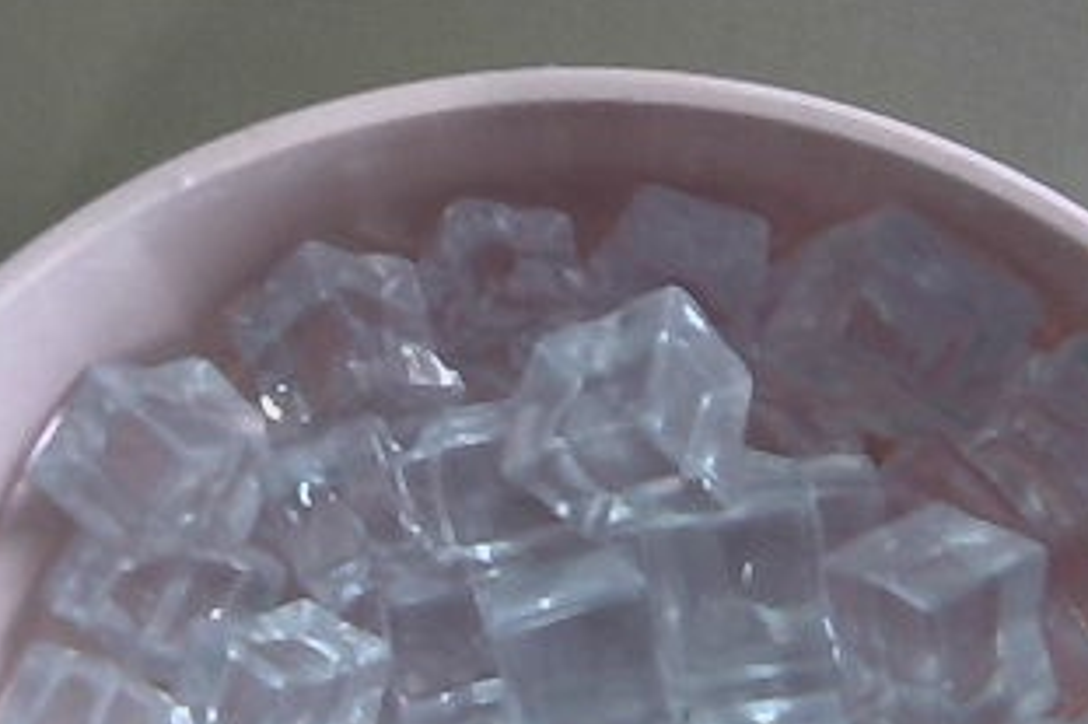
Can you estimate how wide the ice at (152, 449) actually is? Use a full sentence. The width of the ice at (152, 449) is 31 mm.
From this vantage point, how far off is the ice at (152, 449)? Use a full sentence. In camera coordinates, the ice at (152, 449) has a depth of 215 mm.
